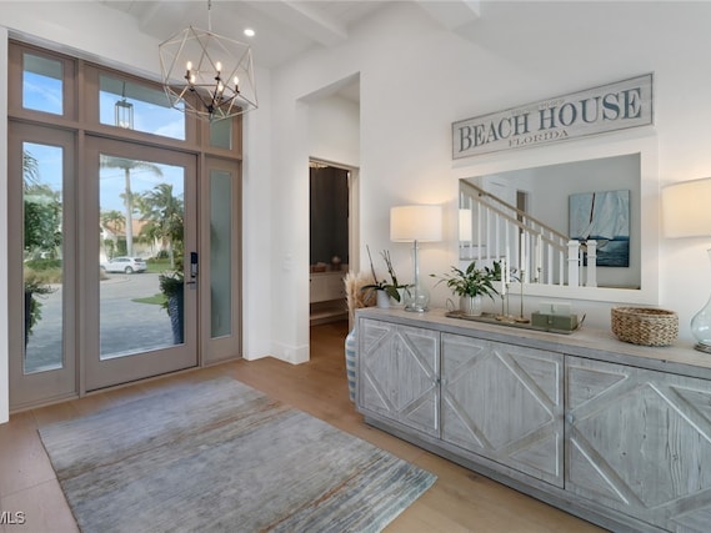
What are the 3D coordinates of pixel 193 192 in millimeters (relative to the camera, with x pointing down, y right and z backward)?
(-819, -1814, -3991)

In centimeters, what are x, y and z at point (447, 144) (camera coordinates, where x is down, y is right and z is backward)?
(-98, 73, -297)

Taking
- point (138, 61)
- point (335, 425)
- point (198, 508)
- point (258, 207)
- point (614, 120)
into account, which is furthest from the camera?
point (258, 207)

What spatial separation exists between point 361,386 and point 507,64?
2.57 metres

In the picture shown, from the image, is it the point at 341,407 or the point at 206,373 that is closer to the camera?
the point at 341,407

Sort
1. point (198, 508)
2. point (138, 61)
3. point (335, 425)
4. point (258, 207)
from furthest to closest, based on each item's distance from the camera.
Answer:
point (258, 207)
point (138, 61)
point (335, 425)
point (198, 508)

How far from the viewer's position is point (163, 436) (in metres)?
2.59

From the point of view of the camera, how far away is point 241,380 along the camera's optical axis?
374 centimetres

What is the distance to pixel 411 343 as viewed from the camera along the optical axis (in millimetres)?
2515

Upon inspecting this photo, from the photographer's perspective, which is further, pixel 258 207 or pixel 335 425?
pixel 258 207

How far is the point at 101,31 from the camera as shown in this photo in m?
3.22

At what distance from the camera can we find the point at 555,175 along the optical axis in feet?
7.97

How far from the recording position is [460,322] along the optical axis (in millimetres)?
2389

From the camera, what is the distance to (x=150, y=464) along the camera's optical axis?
7.37ft

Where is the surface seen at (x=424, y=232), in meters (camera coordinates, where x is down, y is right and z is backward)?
(-0.25, 0.51, -2.79)

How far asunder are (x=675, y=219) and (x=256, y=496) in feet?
8.44

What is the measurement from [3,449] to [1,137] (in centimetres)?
230

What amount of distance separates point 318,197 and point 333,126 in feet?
6.84

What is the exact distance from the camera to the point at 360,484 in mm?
2083

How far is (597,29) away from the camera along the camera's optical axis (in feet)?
7.45

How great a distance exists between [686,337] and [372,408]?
1.91 metres

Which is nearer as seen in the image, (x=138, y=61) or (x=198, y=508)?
(x=198, y=508)

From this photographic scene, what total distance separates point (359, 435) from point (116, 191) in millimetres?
3176
